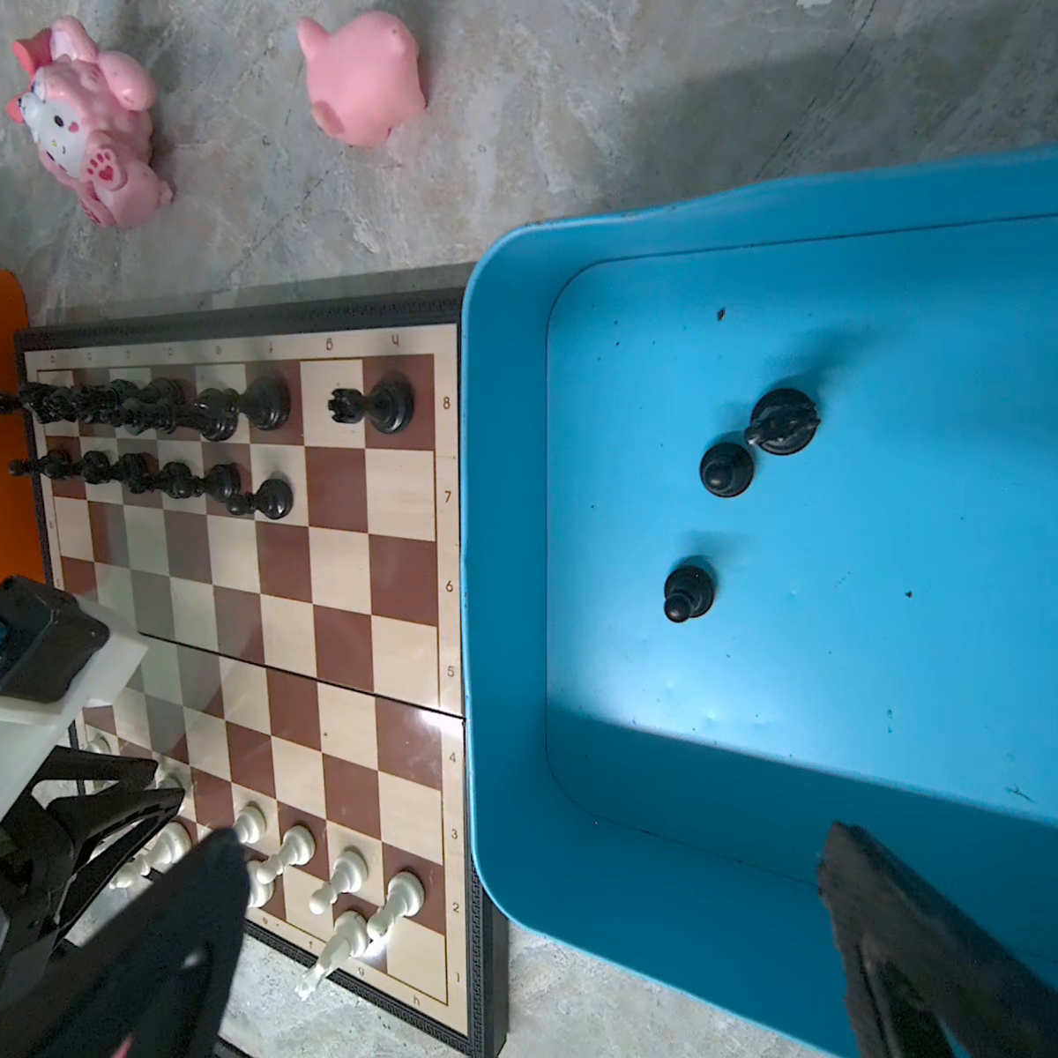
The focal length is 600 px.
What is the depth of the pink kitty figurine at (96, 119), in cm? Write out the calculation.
Real span ≈ 5.6 cm
Endpoints: (41, 158), (152, 82)
Apparent span = √((152 − 41)² + (158 − 82)²) = 135 px
Depth = focal length × real span ÷ apparent span = 600 × 5.6 ÷ 135 = 24.9 cm
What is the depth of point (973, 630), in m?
0.162
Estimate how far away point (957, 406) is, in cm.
15.6
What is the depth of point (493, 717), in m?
0.184
